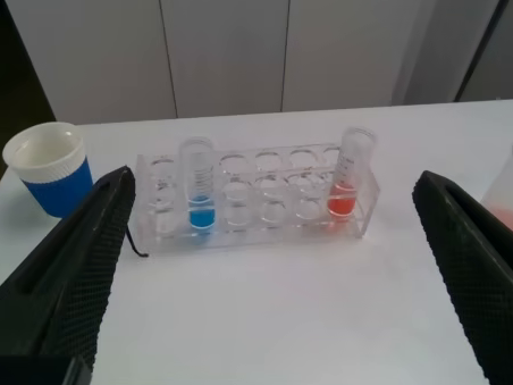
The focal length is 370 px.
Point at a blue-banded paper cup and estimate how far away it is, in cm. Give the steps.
Location: (43, 153)
Edges: (27, 187), (83, 141)
Size in pixels = √((83 − 27)² + (187 − 141)²) = 72 px
True size ≈ 7.3 cm
Depth = focal length × true size / size in pixels = 370 × 7.3 / 72 = 37.5 cm
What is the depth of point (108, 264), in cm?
9.5
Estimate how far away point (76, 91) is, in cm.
116.4
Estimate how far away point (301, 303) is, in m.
0.344
